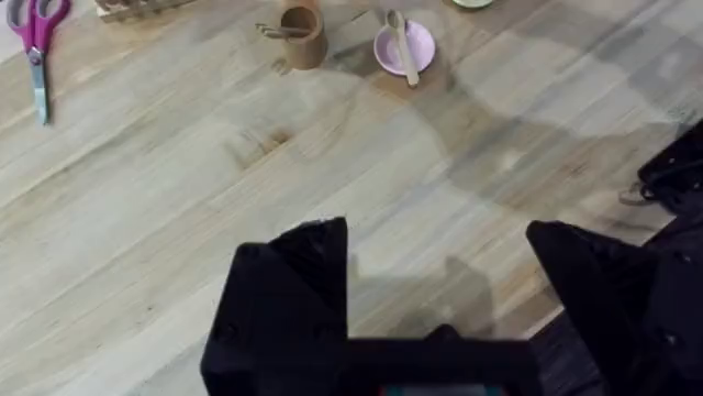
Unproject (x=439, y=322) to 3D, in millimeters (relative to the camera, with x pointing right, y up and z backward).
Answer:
(104, -137, -456)

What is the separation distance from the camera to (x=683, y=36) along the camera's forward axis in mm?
531

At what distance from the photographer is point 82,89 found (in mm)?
523

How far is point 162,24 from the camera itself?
0.54 meters

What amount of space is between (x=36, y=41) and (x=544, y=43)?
67.1cm

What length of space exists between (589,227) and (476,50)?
265 mm

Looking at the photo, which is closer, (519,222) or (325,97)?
(519,222)

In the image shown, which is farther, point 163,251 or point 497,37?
point 497,37

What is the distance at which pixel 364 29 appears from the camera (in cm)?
53.8

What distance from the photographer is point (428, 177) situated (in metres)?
0.49

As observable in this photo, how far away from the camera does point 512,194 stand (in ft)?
1.60

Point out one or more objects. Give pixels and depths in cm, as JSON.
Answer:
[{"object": "plate", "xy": [420, 44], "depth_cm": 52.6}, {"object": "fork", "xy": [279, 31], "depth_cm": 47.5}, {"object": "cup", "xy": [302, 35], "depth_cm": 51.1}]

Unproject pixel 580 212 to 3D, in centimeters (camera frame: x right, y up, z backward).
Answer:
(28.0, -1.3, -48.2)

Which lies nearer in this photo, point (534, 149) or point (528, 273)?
point (528, 273)

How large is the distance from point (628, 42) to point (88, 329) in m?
0.76

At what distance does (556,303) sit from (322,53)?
1.356ft

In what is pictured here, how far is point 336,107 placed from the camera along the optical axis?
1.687 feet

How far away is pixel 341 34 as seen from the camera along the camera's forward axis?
1.762 ft
